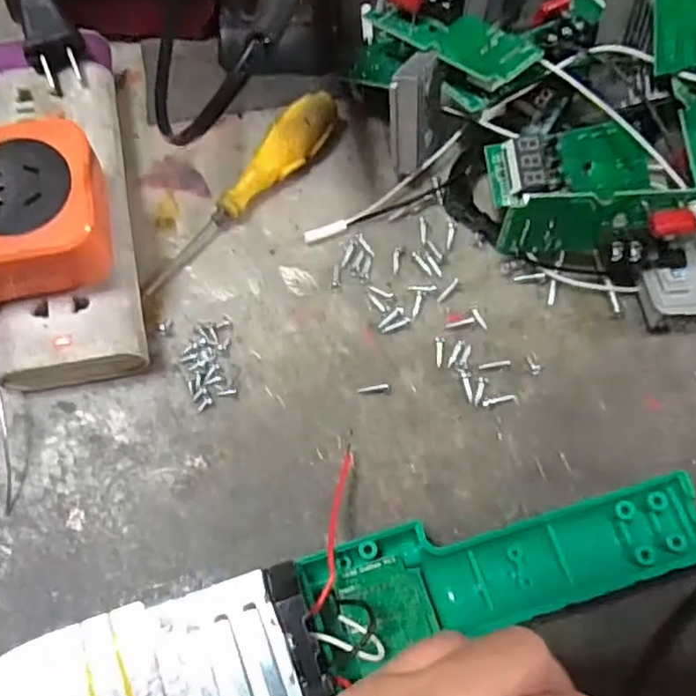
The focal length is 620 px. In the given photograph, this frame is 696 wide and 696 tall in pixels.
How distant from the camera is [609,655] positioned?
0.251m

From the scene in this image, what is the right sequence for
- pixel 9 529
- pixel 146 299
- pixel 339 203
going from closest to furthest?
pixel 9 529 < pixel 146 299 < pixel 339 203

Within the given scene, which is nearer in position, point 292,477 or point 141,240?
point 292,477

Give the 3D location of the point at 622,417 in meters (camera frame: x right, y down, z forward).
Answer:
(0.120, 0.034, 0.295)

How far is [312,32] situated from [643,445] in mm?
265

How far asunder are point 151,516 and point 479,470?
0.144m

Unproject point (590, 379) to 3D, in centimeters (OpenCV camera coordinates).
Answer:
(10.8, 1.7, 30.1)

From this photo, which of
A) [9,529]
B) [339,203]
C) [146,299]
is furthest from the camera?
[339,203]

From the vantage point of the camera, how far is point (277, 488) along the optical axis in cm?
26.6

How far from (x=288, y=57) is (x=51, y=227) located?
17.8 centimetres

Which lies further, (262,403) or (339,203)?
(339,203)

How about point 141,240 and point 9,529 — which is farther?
point 141,240

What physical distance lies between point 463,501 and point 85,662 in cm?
16.6

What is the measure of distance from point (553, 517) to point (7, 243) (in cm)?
23.1

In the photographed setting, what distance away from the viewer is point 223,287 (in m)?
0.297

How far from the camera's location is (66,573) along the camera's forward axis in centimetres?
23.8

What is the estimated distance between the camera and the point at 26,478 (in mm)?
250

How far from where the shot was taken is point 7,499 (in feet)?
0.805

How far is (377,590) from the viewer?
0.235 meters

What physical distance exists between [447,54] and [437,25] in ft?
0.069

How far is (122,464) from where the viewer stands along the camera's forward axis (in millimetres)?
258

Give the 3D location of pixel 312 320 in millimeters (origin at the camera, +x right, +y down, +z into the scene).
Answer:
(-19, -11, 297)

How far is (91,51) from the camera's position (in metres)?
0.305
